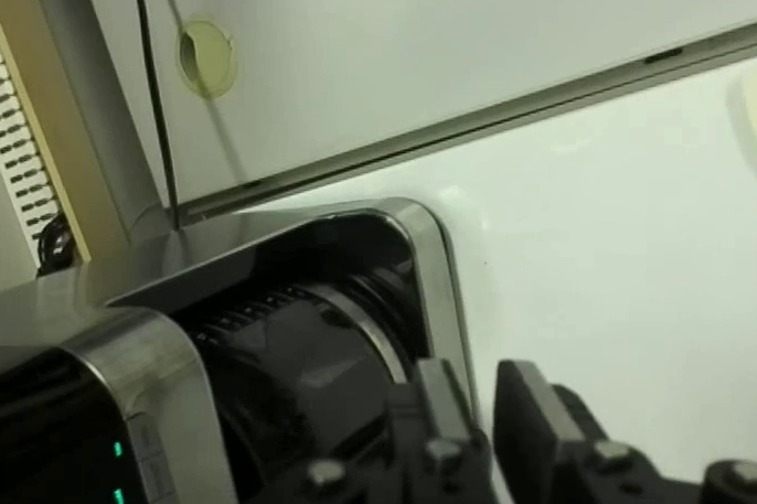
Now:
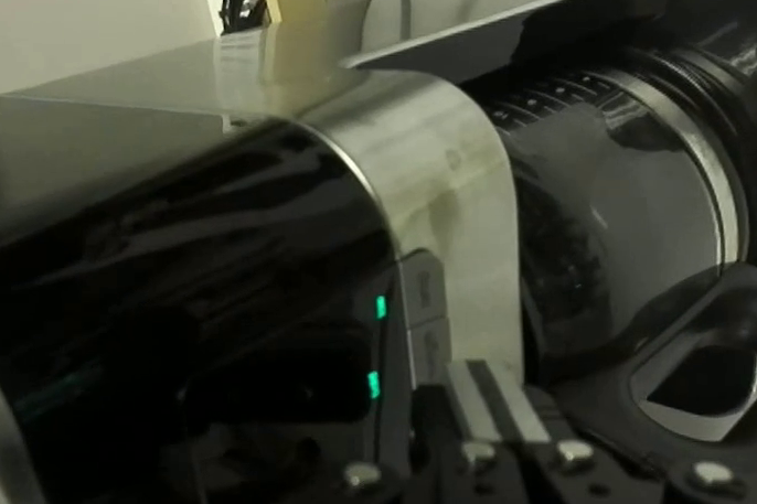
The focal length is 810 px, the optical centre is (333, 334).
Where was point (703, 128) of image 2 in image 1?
[376, 317]
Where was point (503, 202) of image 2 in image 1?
[199, 381]
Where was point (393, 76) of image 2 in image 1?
[127, 312]
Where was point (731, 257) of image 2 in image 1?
hidden
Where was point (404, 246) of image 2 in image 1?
[130, 413]
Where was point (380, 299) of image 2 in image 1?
[116, 444]
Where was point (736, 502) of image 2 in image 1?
on the gripper
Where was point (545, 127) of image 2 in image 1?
[259, 327]
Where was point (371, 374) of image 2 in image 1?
[116, 490]
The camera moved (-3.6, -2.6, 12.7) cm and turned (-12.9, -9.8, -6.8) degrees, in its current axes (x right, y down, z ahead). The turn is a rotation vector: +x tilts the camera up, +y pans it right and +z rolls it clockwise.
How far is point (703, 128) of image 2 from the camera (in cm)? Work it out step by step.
Match in image 1: (376, 317)
Lens distortion: small
Corrected for the turn = (376, 317) rotated by (12.9, 9.8, 6.8) degrees = (534, 142)
Shift in x = 534 - 703 = -169 px
Pixels from centre = 534 - 333 = 201 px
Depth = (focal length × move right - pixels from centre × move ahead) / shift = (810 × (-3.6) - 201 × 12.7) / (-169) = (-2916 - 2552.7) / (-169) = -5468.7 / (-169) = 32.4 cm
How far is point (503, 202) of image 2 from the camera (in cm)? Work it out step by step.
Match in image 1: (199, 381)
Lens distortion: small
Corrected for the turn = (199, 381) rotated by (12.9, 9.8, 6.8) degrees = (344, 190)
Shift in x = 344 - 503 = -159 px
Pixels from centre = 344 - 333 = 11 px
Depth = (focal length × move right - pixels from centre × move ahead) / shift = (810 × (-3.6) - 11 × 12.7) / (-159) = (-2916 - 139.7) / (-159) = -3055.7 / (-159) = 19.2 cm
